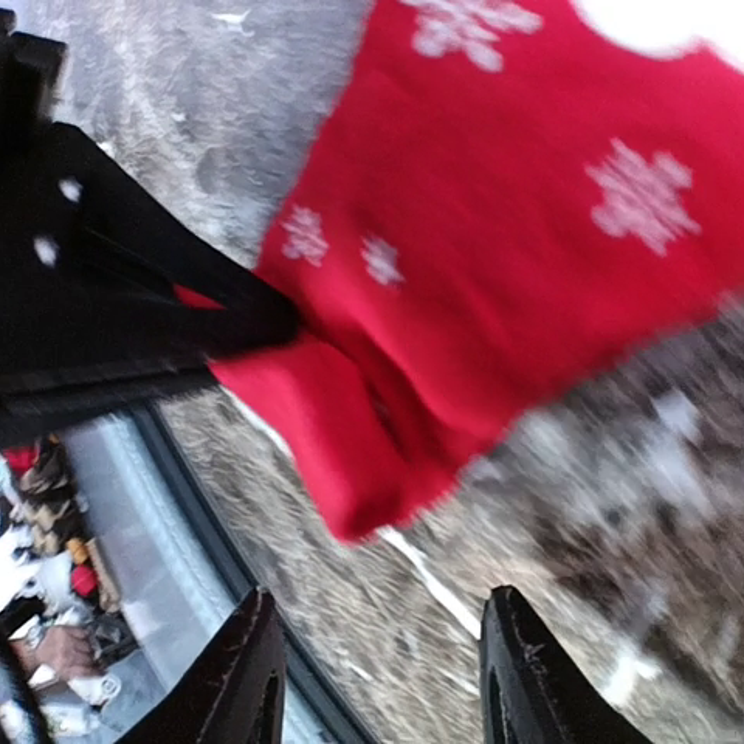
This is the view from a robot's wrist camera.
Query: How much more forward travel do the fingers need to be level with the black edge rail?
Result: 5.0 cm
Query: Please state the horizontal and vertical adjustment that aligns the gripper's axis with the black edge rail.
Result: 1.6 cm left, 12.7 cm down
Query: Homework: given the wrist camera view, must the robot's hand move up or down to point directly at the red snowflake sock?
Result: Up
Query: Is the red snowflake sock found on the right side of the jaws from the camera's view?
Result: Yep
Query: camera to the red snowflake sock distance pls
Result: 8.0 cm
